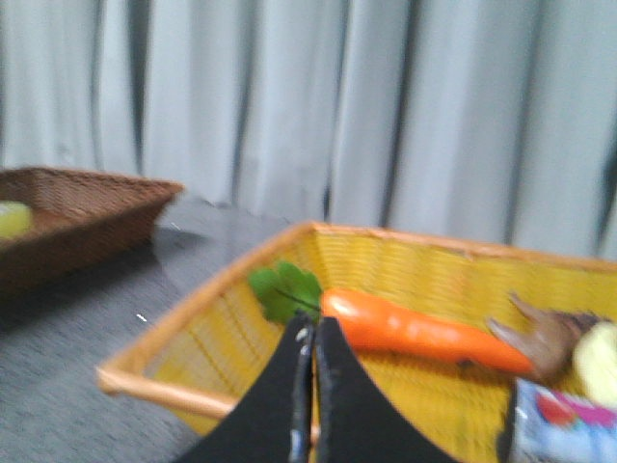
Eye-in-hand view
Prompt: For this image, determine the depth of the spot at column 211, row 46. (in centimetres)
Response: around 69.3 centimetres

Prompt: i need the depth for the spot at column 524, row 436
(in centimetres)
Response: around 21.5 centimetres

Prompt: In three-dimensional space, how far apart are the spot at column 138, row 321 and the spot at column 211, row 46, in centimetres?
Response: around 46.3 centimetres

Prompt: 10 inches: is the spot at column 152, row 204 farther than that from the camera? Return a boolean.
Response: true

